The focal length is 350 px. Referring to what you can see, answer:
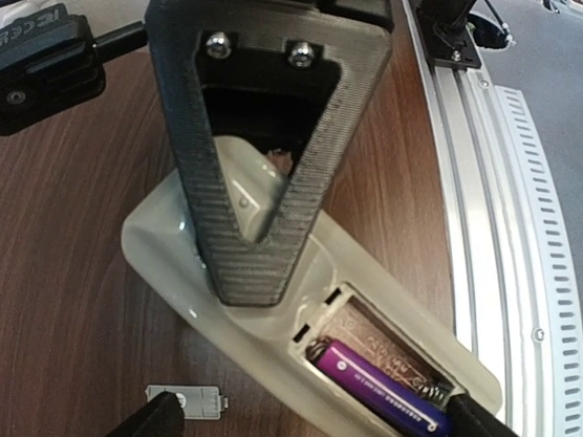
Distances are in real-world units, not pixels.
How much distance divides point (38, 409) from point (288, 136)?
11.96 inches

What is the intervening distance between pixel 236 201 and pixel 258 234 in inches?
0.42

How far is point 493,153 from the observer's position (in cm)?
30.3

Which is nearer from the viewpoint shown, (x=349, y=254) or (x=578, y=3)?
(x=349, y=254)

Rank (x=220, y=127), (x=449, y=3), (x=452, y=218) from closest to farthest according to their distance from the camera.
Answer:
(x=220, y=127)
(x=452, y=218)
(x=449, y=3)

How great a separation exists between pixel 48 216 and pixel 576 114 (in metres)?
0.608

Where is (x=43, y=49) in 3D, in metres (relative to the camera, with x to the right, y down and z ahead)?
(-0.076, -0.052, 0.082)

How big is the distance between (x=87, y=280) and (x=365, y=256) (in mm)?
263

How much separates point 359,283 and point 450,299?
191 mm

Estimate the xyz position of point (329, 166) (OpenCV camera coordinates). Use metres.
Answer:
(0.009, -0.013, 0.086)

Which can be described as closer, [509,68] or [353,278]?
[353,278]

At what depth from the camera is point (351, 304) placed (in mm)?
95

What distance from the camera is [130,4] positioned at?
0.098m

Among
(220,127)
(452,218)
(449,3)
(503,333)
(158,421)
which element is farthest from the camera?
(449,3)

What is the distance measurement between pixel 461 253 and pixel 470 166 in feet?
0.296

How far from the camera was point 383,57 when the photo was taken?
8.6 cm

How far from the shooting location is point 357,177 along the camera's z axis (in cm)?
29.7

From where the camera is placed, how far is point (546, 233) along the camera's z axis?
0.263 m

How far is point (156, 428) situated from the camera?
7.6cm

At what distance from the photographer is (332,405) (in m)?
0.085

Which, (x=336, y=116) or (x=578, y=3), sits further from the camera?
(x=578, y=3)

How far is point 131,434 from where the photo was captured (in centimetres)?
6.6

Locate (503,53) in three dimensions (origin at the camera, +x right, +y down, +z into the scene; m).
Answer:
(0.276, -0.221, 0.373)
